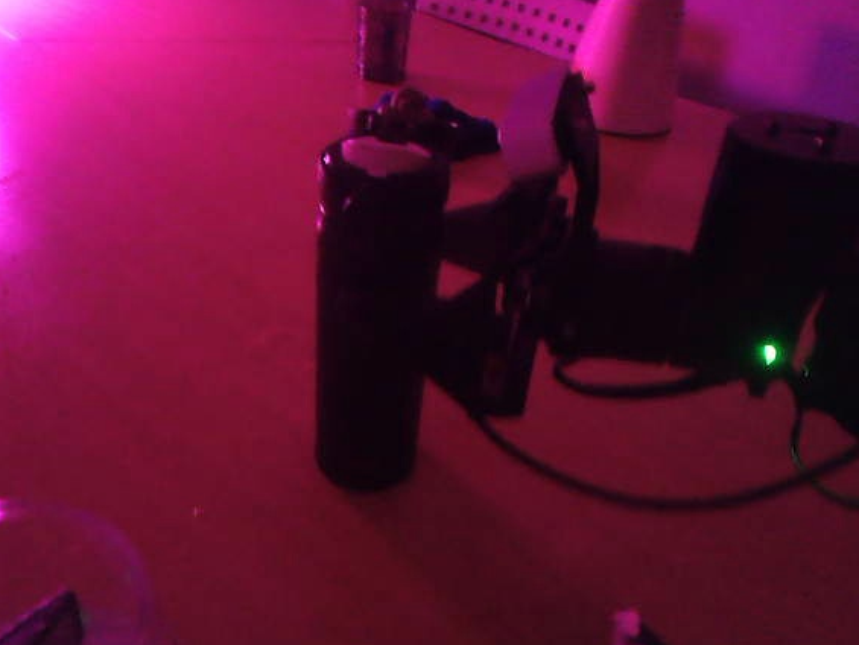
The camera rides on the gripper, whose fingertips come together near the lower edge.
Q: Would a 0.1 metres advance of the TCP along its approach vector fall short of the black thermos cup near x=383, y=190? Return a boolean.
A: true
